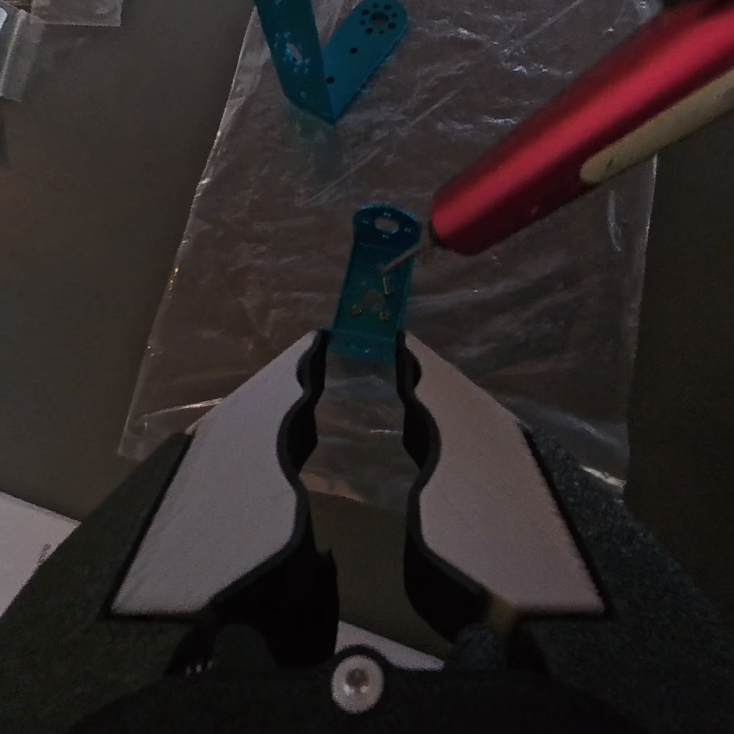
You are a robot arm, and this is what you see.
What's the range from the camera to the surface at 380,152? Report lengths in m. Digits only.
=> 0.193
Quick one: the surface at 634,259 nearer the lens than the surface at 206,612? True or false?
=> false
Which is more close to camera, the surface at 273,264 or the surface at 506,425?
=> surface at 506,425
